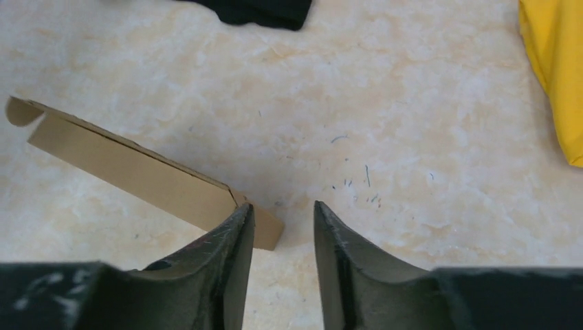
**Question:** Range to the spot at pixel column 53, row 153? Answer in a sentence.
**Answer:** The distance from the camera to the spot at pixel column 53, row 153 is 9.3 inches.

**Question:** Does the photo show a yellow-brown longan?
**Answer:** No.

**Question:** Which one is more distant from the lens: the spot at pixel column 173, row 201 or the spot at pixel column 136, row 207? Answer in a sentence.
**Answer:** In this photo, of the spot at pixel column 173, row 201 and the spot at pixel column 136, row 207, the more distant one is the spot at pixel column 136, row 207.

